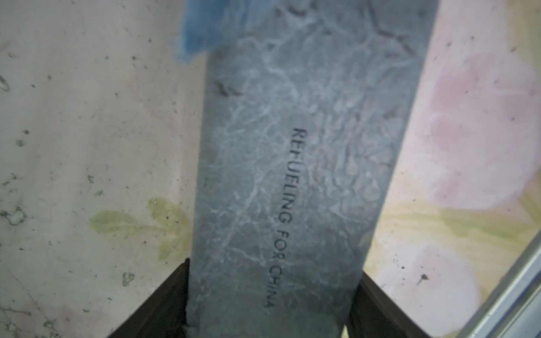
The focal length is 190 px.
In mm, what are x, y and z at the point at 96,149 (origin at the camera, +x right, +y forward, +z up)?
(-87, 93, 9)

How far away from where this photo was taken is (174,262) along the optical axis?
0.108 metres

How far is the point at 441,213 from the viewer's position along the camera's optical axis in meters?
0.108

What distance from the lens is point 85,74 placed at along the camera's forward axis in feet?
0.280

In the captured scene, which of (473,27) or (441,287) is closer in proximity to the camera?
(473,27)

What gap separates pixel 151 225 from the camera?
103 mm

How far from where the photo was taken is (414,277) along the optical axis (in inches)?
4.59

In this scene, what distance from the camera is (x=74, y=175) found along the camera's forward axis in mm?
95

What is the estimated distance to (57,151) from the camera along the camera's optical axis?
0.303 ft

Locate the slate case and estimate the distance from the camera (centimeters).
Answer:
(292, 175), 6.5 centimeters

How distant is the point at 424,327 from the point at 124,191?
0.639ft

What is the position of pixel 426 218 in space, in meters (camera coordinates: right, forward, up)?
(0.087, 0.108, -0.026)

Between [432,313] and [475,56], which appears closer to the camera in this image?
[475,56]

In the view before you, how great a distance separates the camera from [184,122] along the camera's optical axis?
92 mm

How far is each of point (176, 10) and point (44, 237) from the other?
13.1cm

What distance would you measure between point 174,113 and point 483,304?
209 millimetres

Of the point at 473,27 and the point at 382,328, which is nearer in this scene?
the point at 382,328

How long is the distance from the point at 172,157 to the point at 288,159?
0.064 m
